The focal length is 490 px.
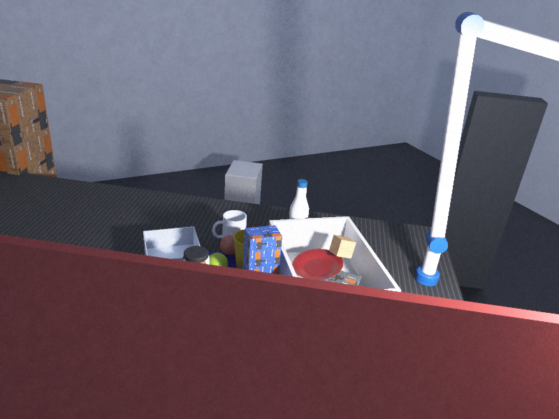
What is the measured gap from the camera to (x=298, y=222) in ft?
4.969

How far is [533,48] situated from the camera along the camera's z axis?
3.736 feet

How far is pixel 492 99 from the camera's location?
249.0 cm

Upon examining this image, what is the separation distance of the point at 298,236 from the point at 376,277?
0.297 m

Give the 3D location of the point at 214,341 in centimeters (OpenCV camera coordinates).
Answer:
(-9.8, 20.2, 74.5)

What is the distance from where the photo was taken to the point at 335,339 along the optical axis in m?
0.711

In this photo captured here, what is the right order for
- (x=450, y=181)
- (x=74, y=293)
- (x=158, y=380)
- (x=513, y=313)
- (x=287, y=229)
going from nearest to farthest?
(x=513, y=313) → (x=74, y=293) → (x=158, y=380) → (x=450, y=181) → (x=287, y=229)

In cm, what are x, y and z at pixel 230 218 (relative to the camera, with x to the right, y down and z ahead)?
(-16.1, 2.9, 160.0)

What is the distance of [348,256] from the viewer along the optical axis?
141.4cm

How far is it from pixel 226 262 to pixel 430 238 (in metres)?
0.594

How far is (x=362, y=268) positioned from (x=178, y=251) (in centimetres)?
56.4

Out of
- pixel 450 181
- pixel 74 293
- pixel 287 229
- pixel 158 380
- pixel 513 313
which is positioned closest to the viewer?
pixel 513 313

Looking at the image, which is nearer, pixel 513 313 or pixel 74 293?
pixel 513 313

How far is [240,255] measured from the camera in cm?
142.5

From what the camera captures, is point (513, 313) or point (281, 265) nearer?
point (513, 313)

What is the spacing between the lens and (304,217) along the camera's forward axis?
1.534m

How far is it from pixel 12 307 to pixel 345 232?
1020 mm

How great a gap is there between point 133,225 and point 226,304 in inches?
40.22

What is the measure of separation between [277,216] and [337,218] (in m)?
0.297

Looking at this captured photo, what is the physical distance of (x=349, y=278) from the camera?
138.3cm

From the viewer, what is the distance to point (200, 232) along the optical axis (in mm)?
1630

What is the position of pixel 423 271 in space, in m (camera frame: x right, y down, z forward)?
(0.432, 0.185, 1.466)
